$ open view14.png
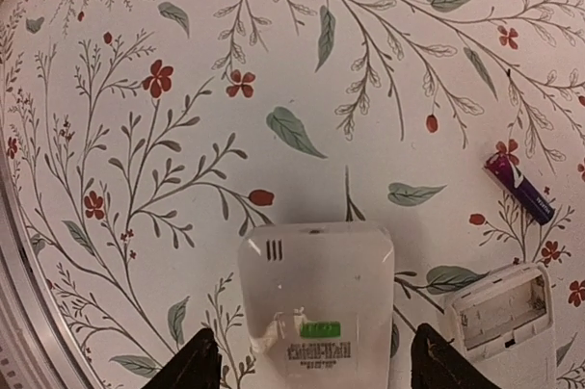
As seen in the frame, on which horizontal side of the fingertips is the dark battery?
right
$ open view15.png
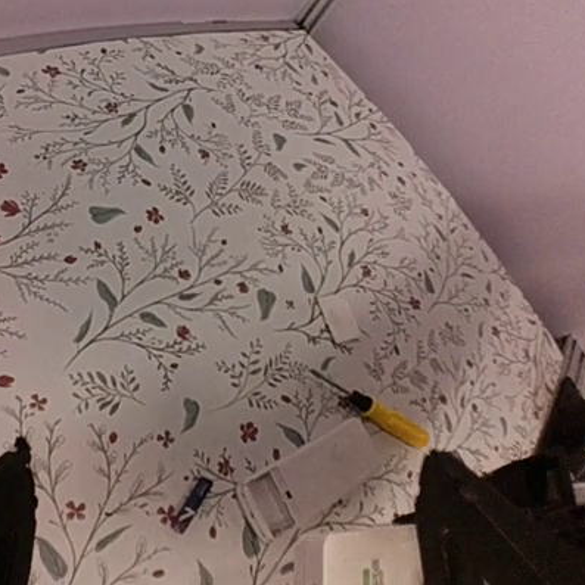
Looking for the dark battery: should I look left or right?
left
